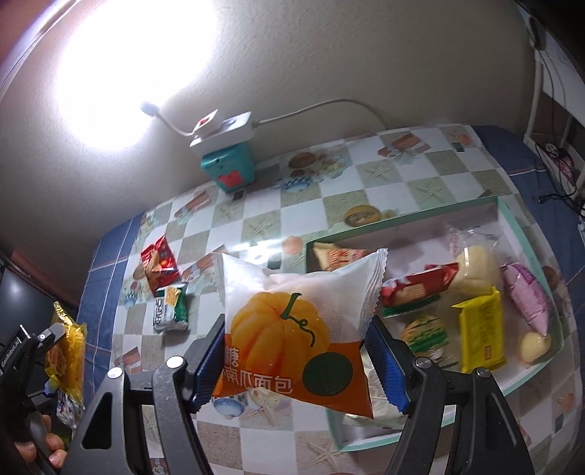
Question: How far off is the white-and-orange pumpkin bread packet at column 293, row 322 from whoever took this picture?
Answer: 85 millimetres

Question: distance camera the point at column 274, row 203
Answer: 362 millimetres

Question: How much distance separates the camera from the small red snack packet at column 157, row 263?
Answer: 338 millimetres

Question: Depth reading at the open teal-rimmed cardboard box at column 402, row 219?
Answer: 250 millimetres

Question: please estimate depth for the green-and-white cracker packet at column 170, row 307
Answer: 287 millimetres

